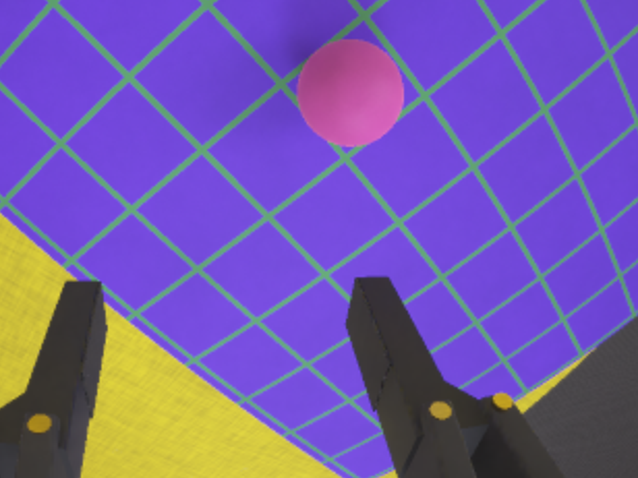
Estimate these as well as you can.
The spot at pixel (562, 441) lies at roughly 203 centimeters from the camera.
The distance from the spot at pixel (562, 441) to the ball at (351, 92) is 229 centimeters.
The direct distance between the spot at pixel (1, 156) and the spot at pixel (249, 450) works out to 24 centimeters.
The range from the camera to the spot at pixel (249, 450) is 34 centimeters.
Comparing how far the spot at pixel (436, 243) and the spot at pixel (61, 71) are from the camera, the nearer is the spot at pixel (61, 71).
